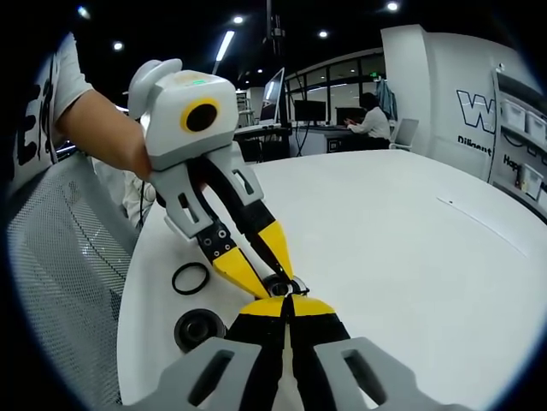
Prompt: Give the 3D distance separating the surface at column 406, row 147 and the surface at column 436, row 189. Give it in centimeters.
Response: 170.4 cm

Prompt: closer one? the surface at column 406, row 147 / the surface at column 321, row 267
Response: the surface at column 321, row 267

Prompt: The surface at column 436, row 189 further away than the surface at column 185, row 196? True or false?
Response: true

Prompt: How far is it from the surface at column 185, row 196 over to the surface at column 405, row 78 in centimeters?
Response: 264.6 cm

